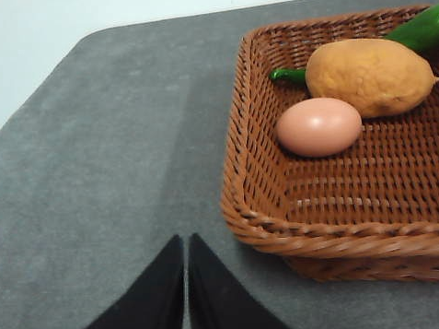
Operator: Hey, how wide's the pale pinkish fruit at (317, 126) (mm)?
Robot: 60 millimetres
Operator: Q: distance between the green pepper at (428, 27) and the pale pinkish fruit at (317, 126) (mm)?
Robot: 145 millimetres
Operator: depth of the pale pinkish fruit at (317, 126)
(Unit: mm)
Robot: 292 millimetres
